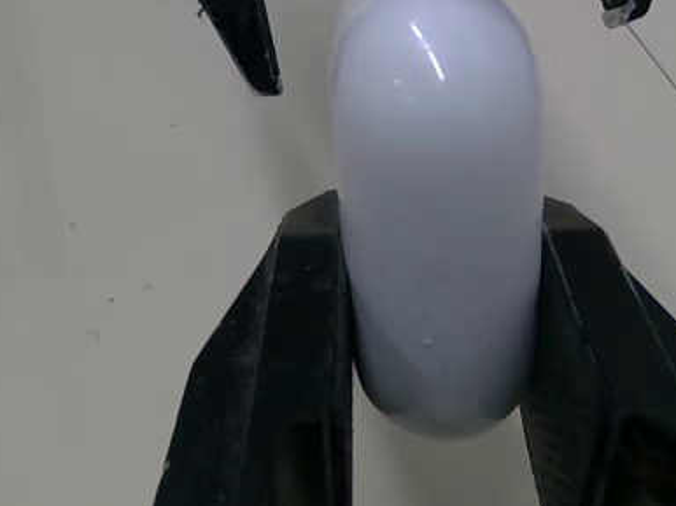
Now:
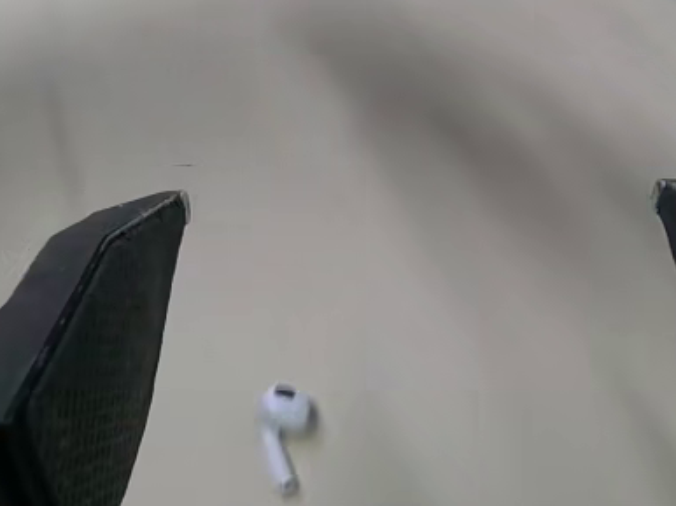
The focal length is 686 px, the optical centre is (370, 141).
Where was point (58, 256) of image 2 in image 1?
on the gripper
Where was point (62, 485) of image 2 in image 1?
on the gripper
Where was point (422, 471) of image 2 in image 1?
out of view
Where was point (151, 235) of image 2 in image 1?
on the gripper
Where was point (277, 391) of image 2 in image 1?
out of view
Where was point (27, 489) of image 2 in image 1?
on the gripper
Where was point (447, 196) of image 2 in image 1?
hidden
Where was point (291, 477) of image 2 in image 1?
out of view
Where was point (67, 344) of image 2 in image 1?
on the gripper
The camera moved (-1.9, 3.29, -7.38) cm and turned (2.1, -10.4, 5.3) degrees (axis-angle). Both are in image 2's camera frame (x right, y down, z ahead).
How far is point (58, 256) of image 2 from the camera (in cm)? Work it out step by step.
Same point in image 1: it moves with the camera, so can't triangulate
Depth by eye ≈ 7.4 cm
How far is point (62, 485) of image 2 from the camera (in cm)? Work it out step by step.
Same point in image 1: it moves with the camera, so can't triangulate
Depth by eye ≈ 6.1 cm
